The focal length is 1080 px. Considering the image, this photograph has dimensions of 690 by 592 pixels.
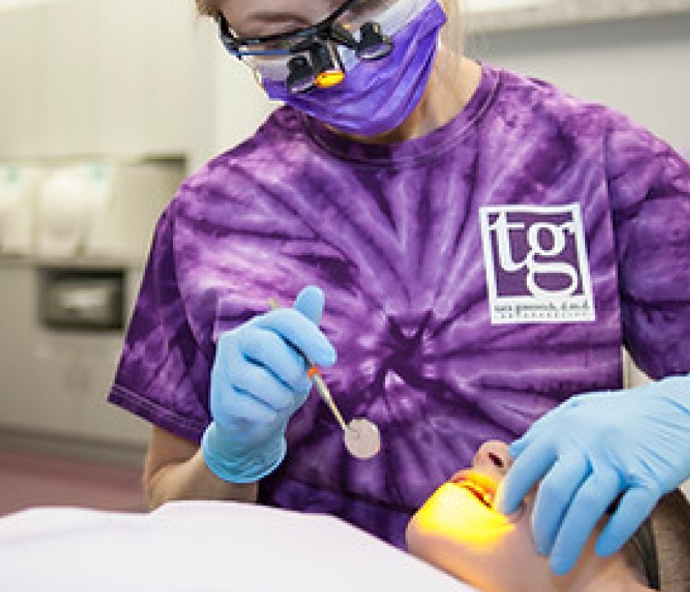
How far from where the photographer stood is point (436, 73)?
3.99 feet

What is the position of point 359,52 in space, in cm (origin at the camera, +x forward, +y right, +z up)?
(110, 1, 25)

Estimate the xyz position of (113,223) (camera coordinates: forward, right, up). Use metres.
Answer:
(5.15, -1.11, 0.35)

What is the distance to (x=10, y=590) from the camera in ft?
2.43

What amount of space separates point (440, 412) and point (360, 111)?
33 cm

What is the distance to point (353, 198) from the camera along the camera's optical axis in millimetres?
1158

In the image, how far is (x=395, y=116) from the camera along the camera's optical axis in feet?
3.77

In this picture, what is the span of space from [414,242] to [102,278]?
4003mm

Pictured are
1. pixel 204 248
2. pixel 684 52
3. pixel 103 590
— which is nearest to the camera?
pixel 103 590

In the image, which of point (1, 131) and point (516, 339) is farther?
point (1, 131)

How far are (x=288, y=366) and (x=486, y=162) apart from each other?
1.11ft

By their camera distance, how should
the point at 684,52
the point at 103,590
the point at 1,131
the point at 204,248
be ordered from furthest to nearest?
the point at 1,131
the point at 684,52
the point at 204,248
the point at 103,590

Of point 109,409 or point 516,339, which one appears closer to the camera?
point 516,339

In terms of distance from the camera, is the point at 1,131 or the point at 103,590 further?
the point at 1,131

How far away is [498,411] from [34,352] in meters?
4.31

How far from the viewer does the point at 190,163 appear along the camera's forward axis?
3.95 m

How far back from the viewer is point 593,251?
112cm

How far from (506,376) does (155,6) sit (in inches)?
171

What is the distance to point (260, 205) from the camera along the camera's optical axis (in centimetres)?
119

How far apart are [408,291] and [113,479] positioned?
144 inches

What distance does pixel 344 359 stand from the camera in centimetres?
111

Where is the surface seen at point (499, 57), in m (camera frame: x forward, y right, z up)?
(2.71, 0.39, 0.60)

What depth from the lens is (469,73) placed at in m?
1.23
